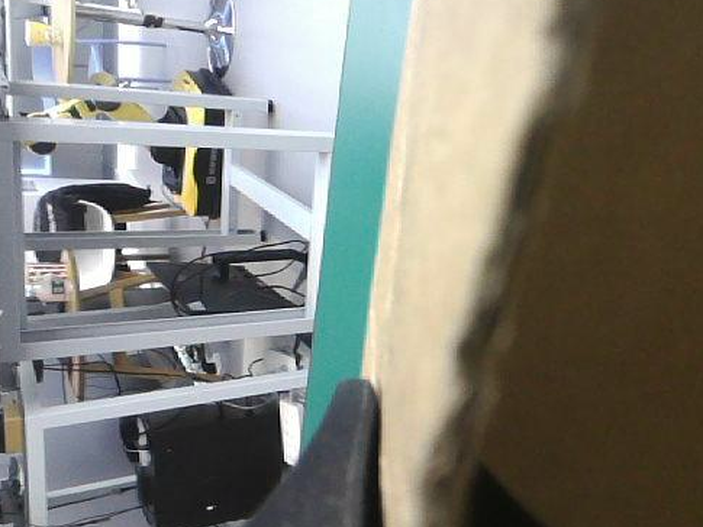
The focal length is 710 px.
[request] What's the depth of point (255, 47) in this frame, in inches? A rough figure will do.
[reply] ~117 in
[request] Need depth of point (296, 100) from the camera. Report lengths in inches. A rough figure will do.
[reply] ~103 in
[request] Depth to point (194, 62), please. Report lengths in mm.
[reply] ~3706 mm
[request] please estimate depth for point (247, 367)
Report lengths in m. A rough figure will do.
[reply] ~2.64 m
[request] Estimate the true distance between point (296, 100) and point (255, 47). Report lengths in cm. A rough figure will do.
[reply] ~51 cm
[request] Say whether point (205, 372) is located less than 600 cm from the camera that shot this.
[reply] Yes
